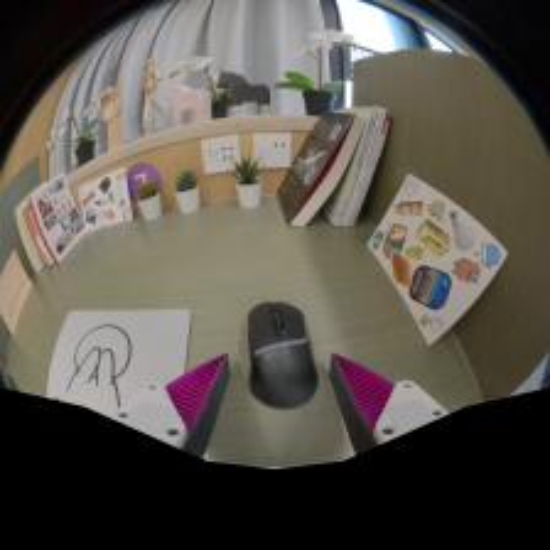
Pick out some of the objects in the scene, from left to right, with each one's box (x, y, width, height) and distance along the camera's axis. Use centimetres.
- purple round card: [128, 162, 34, 39], 41.5 cm
- small potted succulent: [138, 182, 24, 39], 42.0 cm
- small potted succulent: [174, 169, 25, 45], 42.4 cm
- white power socket: [201, 135, 40, 39], 42.2 cm
- small potted succulent: [233, 157, 30, 52], 42.6 cm
- black computer mouse: [248, 302, 69, 106], 16.2 cm
- white power socket: [253, 133, 39, 36], 43.4 cm
- book: [277, 113, 89, 113], 30.6 cm
- book: [322, 106, 68, 120], 35.7 cm
- sticker sheet: [368, 174, 140, 172], 20.1 cm

